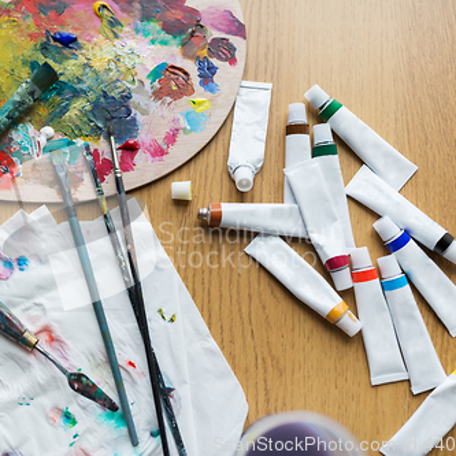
How far away from the viewer does the paintbrush located at (138, 317) sit?
A: 18 centimeters
B: 55 centimeters
C: 26 centimeters
D: 38 centimeters
Answer: D
Distance from camera to the white metal paint tube located at (375, 322): does it exceed 60 centimeters?
A: Yes
B: No
Answer: B
What's the range from the camera to the paint tube located at (410, 329)?
A: 77 centimeters
B: 39 centimeters
C: 55 centimeters
Answer: B
How far is the paintbrush located at (138, 317) away from the white metal paint tube located at (375, 322)?
A: 4 centimeters
B: 19 centimeters
C: 11 centimeters
D: 6 centimeters
Answer: B
Estimate the distance from the camera to the blue-handled paintbrush located at (93, 286).
A: 38 centimeters
B: 10 centimeters
C: 20 centimeters
Answer: A
Find the distance between pixel (436, 352) and the camera.
A: 18 centimeters
B: 185 centimeters
C: 39 centimeters
D: 85 centimeters
Answer: C
What depth would a depth sensor at the camera report for pixel (74, 289)?
A: 25 centimeters
B: 38 centimeters
C: 60 centimeters
D: 94 centimeters
Answer: B
